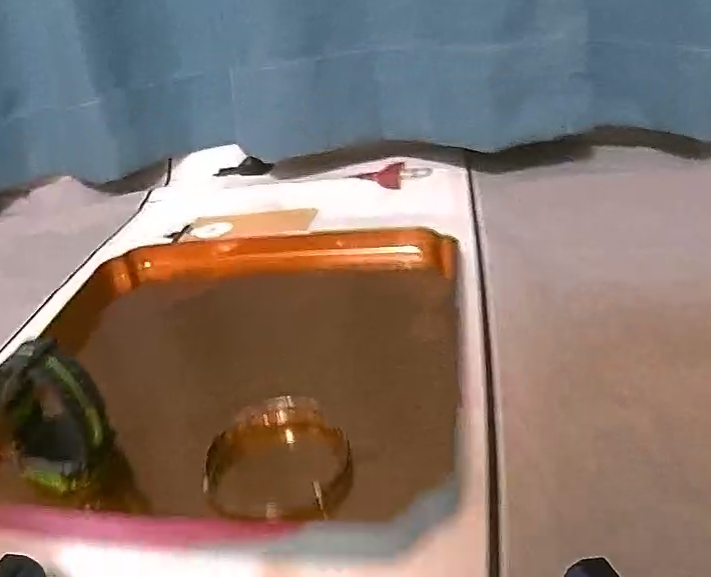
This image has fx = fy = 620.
If I'm looking through this camera, how far away is point [40, 533] in cm?
about 22.2 centimeters
Does point [30, 403] sit beyond the 20 centimeters mark from the camera? Write 1 for yes and 0 for no.
1
distance from camera to point [213, 403] in cm?
about 29.7 centimeters
I want to know how far point [262, 341] is from point [659, 331]. Report lengths in cm.
about 21.7 centimeters
Compare the depth of point [577, 303] and point [33, 224]. Which is farther?
point [33, 224]
Could you check if point [262, 341] is closer to the camera than 83 centimeters? Write 1 for yes and 0 for no.
1
